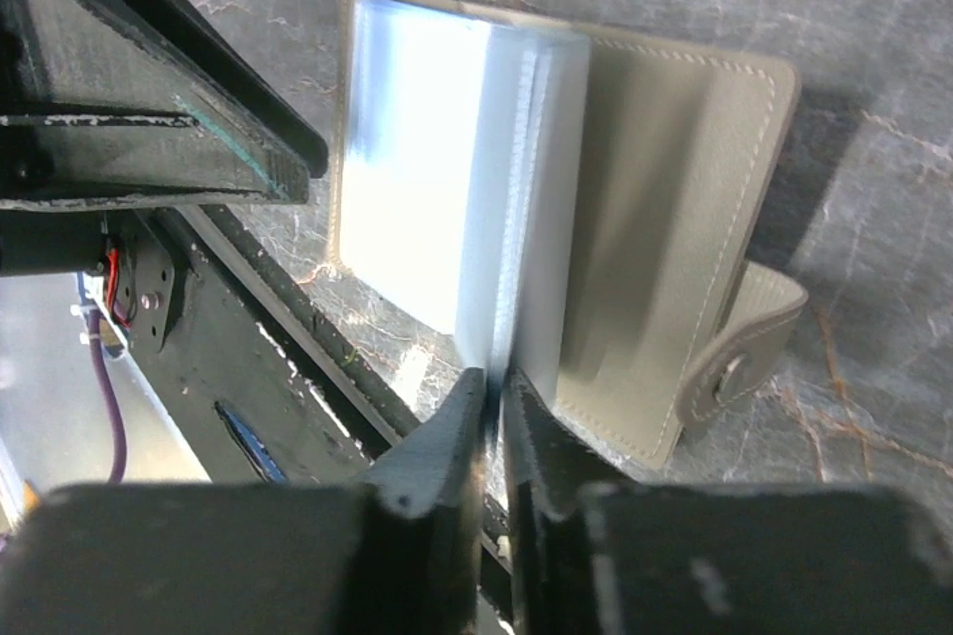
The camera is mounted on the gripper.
<question>Need to know: does aligning with the card holder seen at (682, 313) require a leftward move of the jaws? Write 1 for yes and 0 for no.</question>
<answer>0</answer>
<question>Let me know the depth of the card holder seen at (682, 313).</question>
<answer>142 millimetres.</answer>
